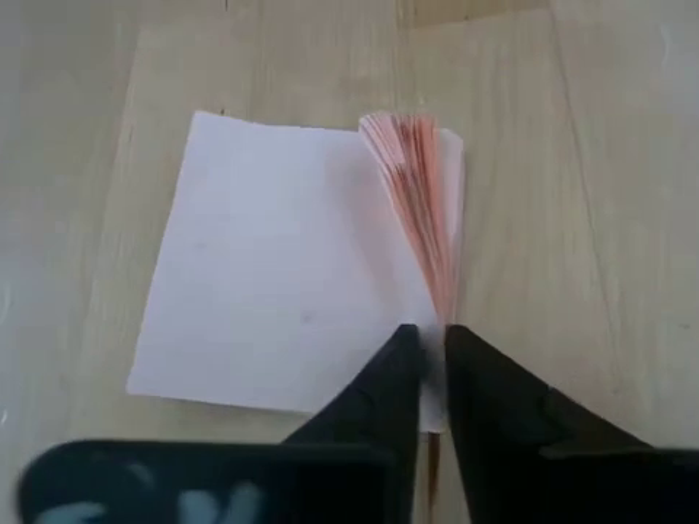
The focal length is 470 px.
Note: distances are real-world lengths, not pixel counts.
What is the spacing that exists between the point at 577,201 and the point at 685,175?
0.027 m

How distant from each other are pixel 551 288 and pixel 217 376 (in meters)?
0.087

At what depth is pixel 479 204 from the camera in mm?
123

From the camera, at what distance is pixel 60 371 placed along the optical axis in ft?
0.442

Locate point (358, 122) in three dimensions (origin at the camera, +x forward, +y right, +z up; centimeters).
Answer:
(14.0, 0.3, 4.1)

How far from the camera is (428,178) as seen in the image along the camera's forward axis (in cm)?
12.3

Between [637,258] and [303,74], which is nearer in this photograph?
[637,258]

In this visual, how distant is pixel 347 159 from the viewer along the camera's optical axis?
0.429 ft

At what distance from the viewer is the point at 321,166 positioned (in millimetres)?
132

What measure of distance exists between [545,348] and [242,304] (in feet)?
0.255

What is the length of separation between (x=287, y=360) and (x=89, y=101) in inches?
4.79

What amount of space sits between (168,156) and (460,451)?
123 mm

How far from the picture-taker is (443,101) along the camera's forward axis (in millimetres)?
137

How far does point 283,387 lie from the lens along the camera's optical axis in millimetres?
113

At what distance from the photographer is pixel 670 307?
4.13 inches

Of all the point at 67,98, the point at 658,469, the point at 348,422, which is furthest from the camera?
the point at 67,98

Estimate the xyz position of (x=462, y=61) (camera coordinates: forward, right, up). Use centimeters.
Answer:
(13.9, 3.4, 6.0)

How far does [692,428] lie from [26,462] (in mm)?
163

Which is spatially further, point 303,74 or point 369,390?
point 303,74

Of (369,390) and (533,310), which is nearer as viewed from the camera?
(369,390)

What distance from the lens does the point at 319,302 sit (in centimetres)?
11.8

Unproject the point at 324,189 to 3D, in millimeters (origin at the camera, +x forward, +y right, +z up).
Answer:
(129, -7, 20)

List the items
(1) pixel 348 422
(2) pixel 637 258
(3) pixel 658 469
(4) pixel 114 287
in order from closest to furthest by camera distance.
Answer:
1. (3) pixel 658 469
2. (1) pixel 348 422
3. (2) pixel 637 258
4. (4) pixel 114 287
